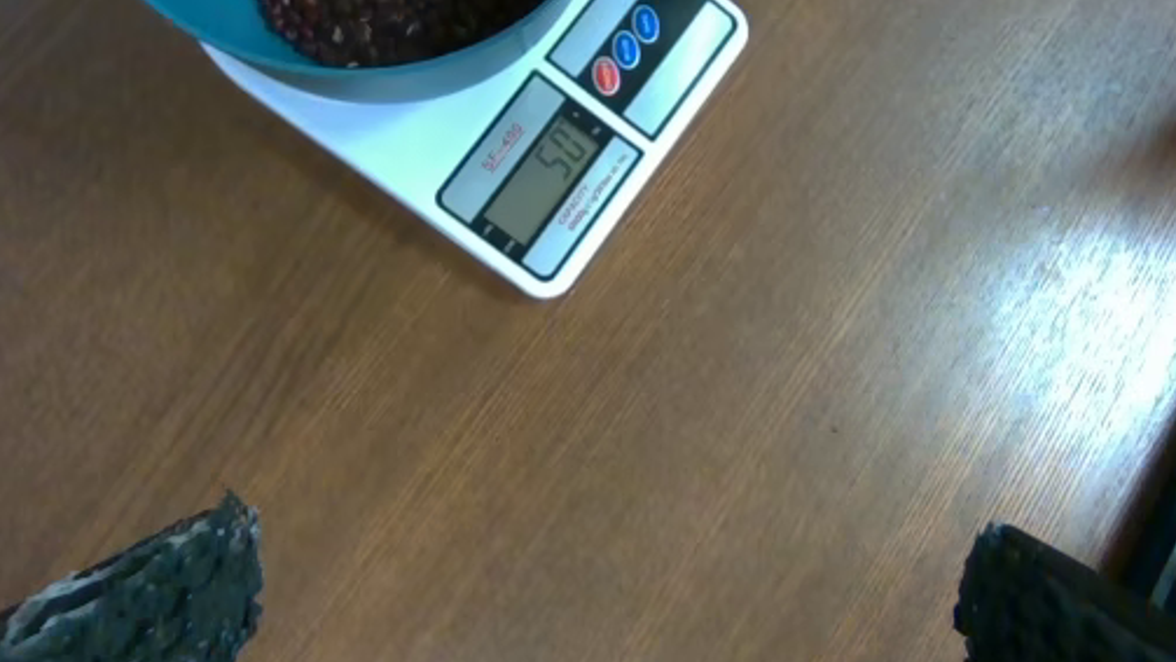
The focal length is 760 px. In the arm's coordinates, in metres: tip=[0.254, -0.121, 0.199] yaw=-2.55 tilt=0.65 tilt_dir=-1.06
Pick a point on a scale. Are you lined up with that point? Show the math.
Scale: pixel (520, 160)
Going straight down, the gripper lands at: (585, 476)
Error right in the picture ≈ -0.029 m
Error up in the picture ≈ 0.123 m
Picture right, in the arm's axes = (cos(yaw), sin(yaw)) = (cos(-2.55), sin(-2.55)) = (-0.830, -0.558)
Picture up, in the arm's axes = (-sin(yaw), cos(yaw)) = (0.558, -0.830)
Move = error right * picture right + error up * picture up = -0.029 * (-0.830, -0.558) + 0.123 * (0.558, -0.830) = (0.093, -0.086) m
Goal = tip + move = (0.254, -0.121) + (0.093, -0.086) = (0.347, -0.207) m
Distance to move = sqrt(0.093^2 + (-0.086)^2) = 0.127 m
Lined up (within 0.02 m)? 0.127 >= 0.02, so no
